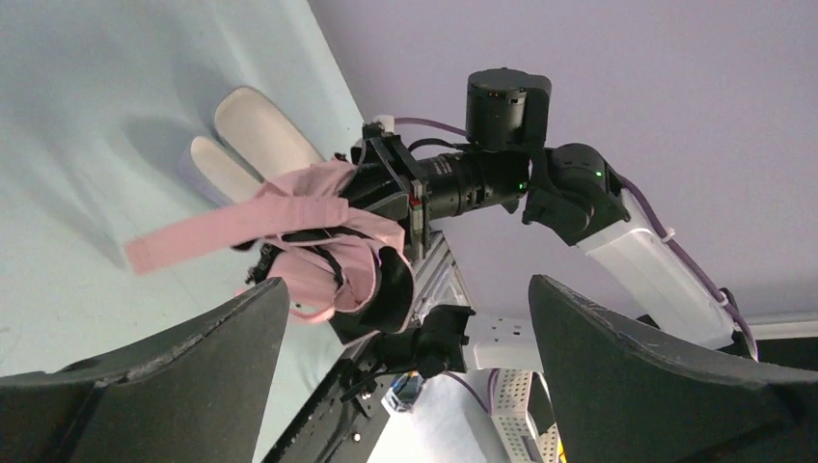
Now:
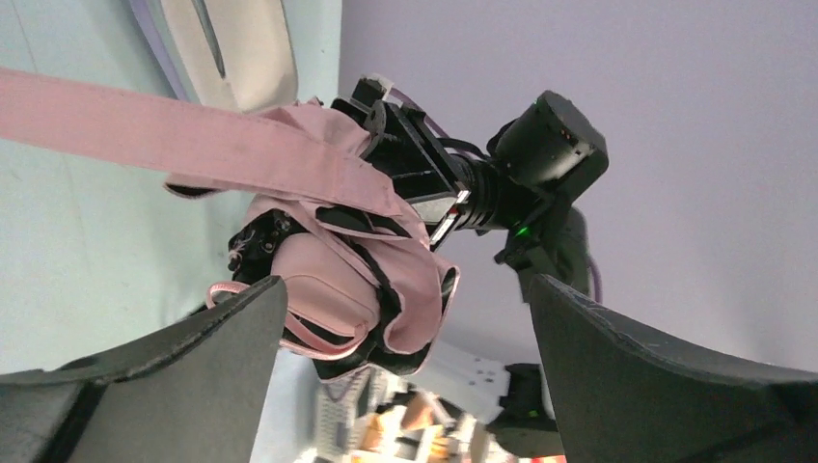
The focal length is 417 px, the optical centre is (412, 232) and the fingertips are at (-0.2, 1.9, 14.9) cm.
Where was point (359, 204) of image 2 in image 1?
[315, 224]
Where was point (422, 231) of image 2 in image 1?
[385, 226]
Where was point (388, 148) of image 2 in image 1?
[371, 173]
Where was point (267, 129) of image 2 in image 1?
[254, 204]
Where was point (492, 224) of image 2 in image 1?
[502, 195]
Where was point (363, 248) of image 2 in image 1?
[326, 251]
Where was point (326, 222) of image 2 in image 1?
[291, 241]
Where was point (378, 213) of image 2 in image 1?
[329, 226]
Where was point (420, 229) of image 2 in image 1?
[382, 225]
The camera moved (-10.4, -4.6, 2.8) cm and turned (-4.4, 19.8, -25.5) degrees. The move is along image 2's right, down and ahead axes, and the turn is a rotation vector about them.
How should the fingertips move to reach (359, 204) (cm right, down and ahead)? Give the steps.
Same point in image 1: (315, 224)
Lens distortion: small
Corrected for the turn = (315, 224) rotated by (4.4, -19.8, 25.5) degrees = (170, 106)
Shift in x = 170 - 359 = -189 px
Pixels from centre = 170 - 412 = -242 px
Depth = (focal length * move right - pixels from centre * move ahead) / shift = (417 * (-10.4) - (-242) * 2.8) / (-189) = (-4336.8 - (-677.6)) / (-189) = -3659.2 / (-189) = 19.4 cm
Right of the camera = (x - centre x) * depth / focal length = (359 - 412) * 19.4 / 417 = -2.5 cm
Down from the camera = (y - centre y) * depth / focal length = (204 - 232) * 19.4 / 417 = -1.3 cm
From the fingertips = (right, down, depth) - fingertips = (-2.5, -1.3, 19.4) - (-0.2, 1.9, 14.9) = (-2.3, -3.2, 4.5) cm
Between the fingers? no
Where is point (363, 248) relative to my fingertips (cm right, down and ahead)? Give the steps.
Same point in image 1: (326, 251)
Lens distortion: small
Corrected for the turn = (326, 251) rotated by (4.4, -19.8, 25.5) degrees = (169, 140)
Shift in x = 169 - 363 = -194 px
Pixels from centre = 169 - 412 = -243 px
Depth = (focal length * move right - pixels from centre * move ahead) / shift = (417 * (-10.4) - (-243) * 2.8) / (-194) = (-4336.8 - (-680.4)) / (-194) = -3656.4 / (-194) = 18.8 cm
Right of the camera = (x - centre x) * depth / focal length = (363 - 412) * 18.8 / 417 = -2.2 cm
Down from the camera = (y - centre y) * depth / focal length = (248 - 232) * 18.8 / 417 = 0.7 cm
From the fingertips = (right, down, depth) - fingertips = (-2.2, 0.7, 18.8) - (-0.2, 1.9, 14.9) = (-2.0, -1.2, 3.9) cm
Between the fingers? no
